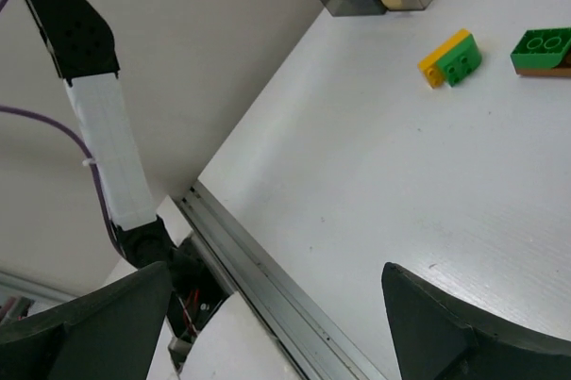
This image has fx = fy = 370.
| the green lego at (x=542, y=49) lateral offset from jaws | Right by 10in. |
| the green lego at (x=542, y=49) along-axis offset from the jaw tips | 11in. |
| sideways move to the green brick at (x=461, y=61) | Right by 8in. |
